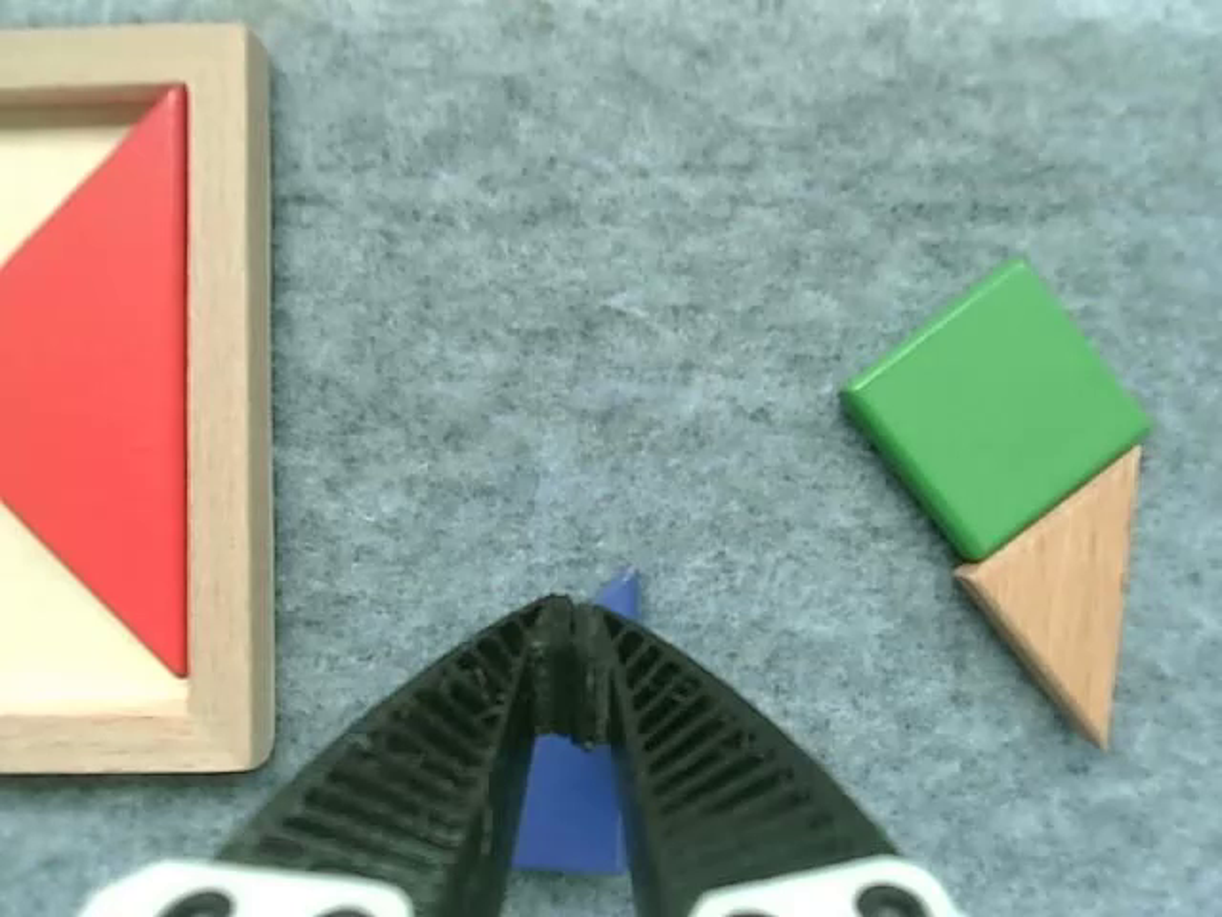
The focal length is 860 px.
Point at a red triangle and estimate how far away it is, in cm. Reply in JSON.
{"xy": [96, 285], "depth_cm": 13.7}
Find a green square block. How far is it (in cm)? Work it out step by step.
Position in the image: (995, 409)
Edges: (905, 480), (1086, 340)
Size in the image = sqrt((1086 - 905)**2 + (480 - 340)**2) = 229 px
True size ~ 3.6 cm
Depth = focal length * true size / size in the image = 860 * 3.6 / 229 = 13.5 cm
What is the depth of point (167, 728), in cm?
13.5
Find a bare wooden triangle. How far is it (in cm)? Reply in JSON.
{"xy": [1051, 591], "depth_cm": 13.4}
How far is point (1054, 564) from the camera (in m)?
0.135
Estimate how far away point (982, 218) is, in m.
0.145
